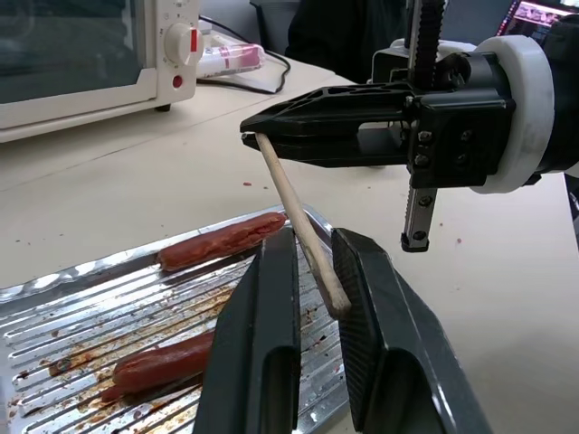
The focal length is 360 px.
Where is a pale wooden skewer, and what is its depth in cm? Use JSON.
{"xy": [332, 293], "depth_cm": 7.8}
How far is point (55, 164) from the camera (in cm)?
29.3
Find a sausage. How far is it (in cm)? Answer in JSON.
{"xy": [230, 240], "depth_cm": 23.6}
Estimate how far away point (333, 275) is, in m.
0.083
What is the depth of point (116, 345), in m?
0.179
